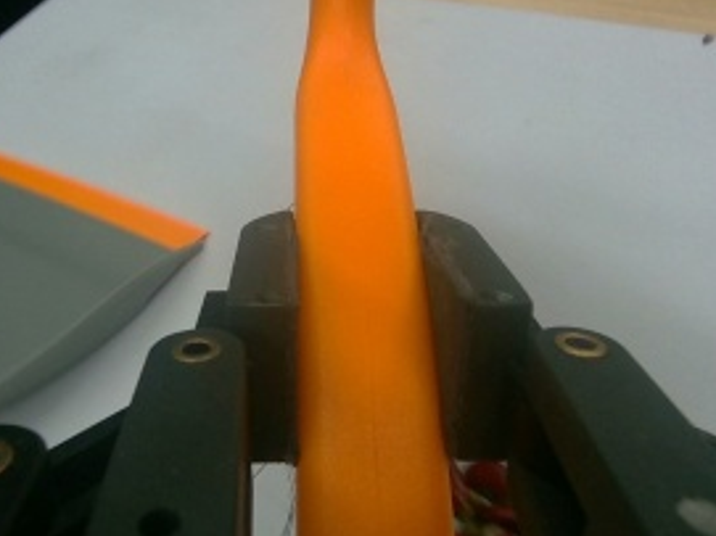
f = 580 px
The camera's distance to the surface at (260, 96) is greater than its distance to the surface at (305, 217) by 0.185 m.
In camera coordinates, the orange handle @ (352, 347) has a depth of 0.087 m.
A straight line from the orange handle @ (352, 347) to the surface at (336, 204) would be 0.025 m long.
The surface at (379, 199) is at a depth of 0.099 m.
